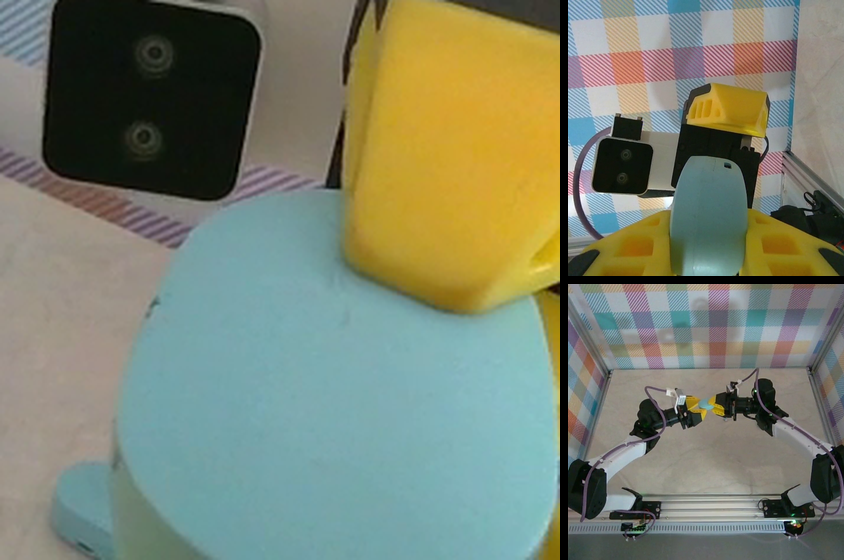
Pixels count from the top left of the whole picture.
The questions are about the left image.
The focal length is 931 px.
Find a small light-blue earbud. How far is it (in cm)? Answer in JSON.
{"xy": [82, 508], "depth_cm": 44.3}
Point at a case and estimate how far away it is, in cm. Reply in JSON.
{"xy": [329, 461], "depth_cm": 7.6}
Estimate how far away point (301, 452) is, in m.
0.076
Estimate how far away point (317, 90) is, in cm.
19.9
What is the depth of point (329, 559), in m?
0.069
